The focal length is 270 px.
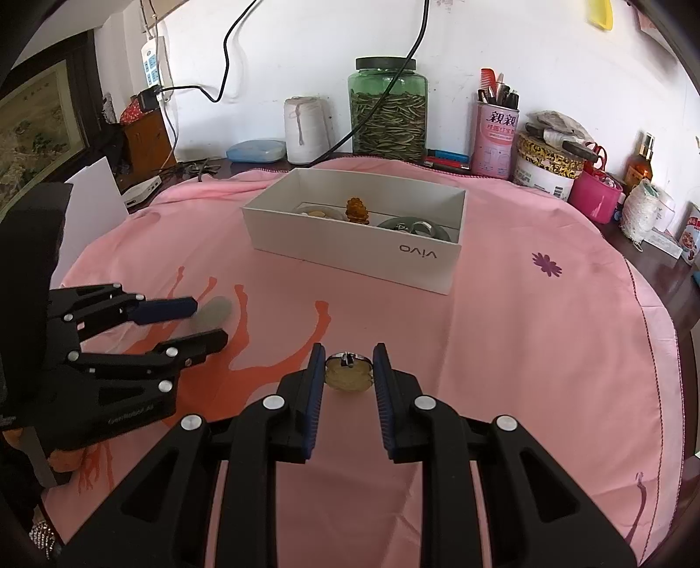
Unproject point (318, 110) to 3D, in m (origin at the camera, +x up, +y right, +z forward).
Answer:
(0.282, -0.047, 0.364)

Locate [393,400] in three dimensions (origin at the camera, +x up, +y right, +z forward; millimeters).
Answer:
(-36, 14, 79)

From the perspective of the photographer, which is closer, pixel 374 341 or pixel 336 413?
pixel 336 413

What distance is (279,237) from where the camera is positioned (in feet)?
0.734

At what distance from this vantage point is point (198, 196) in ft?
1.156

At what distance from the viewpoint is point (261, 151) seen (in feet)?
1.432

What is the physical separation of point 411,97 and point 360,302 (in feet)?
0.912

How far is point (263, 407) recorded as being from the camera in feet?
0.237

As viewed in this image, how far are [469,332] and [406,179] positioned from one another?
15.1cm

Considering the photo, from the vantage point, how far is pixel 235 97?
16.31 inches

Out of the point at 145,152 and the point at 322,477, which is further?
the point at 145,152

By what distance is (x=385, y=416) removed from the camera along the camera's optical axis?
77mm

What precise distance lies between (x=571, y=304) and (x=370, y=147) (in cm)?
32.0

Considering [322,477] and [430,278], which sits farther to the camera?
[430,278]

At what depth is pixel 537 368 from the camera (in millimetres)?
139

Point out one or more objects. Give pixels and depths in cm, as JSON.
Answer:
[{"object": "box", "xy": [359, 258], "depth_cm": 20.3}, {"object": "silver clasp", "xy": [349, 372], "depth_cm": 12.2}, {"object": "stone", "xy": [212, 311], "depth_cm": 19.7}]

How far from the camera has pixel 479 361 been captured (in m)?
0.150
